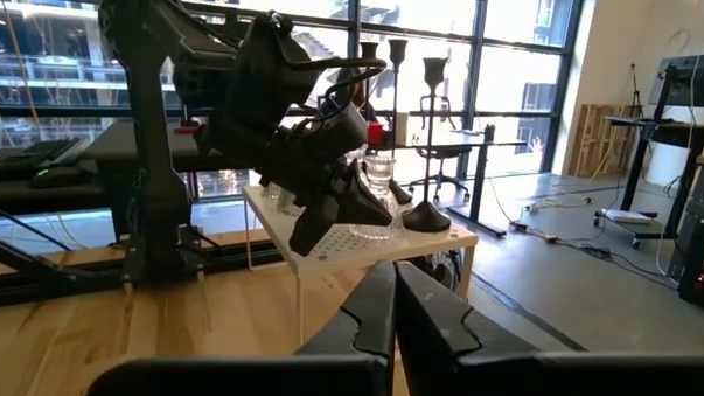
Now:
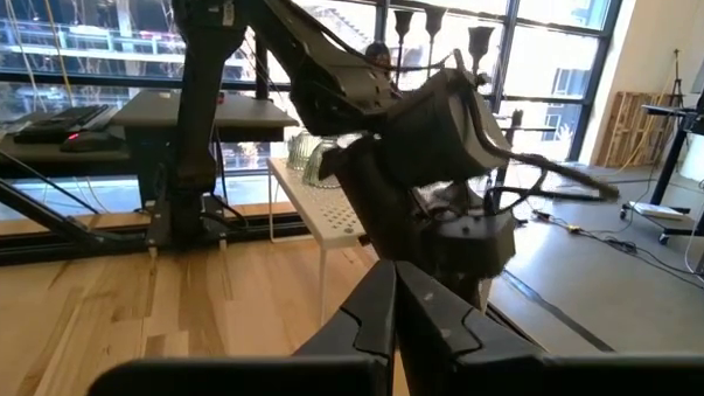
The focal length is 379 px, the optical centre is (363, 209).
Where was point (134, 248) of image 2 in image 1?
[109, 284]
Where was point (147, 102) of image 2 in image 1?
[118, 134]
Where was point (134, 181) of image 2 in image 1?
[108, 215]
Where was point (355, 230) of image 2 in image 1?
[329, 257]
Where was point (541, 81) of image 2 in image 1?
[510, 96]
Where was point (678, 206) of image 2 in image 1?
[647, 211]
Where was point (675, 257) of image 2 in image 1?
[647, 261]
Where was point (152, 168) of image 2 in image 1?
[125, 202]
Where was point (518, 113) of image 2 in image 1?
[490, 129]
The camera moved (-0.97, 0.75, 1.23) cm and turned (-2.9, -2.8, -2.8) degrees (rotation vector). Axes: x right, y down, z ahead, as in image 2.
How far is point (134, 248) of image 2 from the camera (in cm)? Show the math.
In image 1: (109, 284)
Lens distortion: small
Without the rotation = (109, 284) rotated by (2.9, 2.8, 2.8) degrees = (134, 251)
Parallax in y = 251 − 248 = 3 px, too small to triangulate
Depth ≈ 60.4 cm
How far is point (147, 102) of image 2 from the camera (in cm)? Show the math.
In image 1: (118, 134)
Lens distortion: small
Without the rotation = (118, 134) rotated by (2.9, 2.8, 2.8) degrees = (145, 105)
Parallax in y = 105 − 102 = 3 px, too small to triangulate
Depth ≈ 112.0 cm
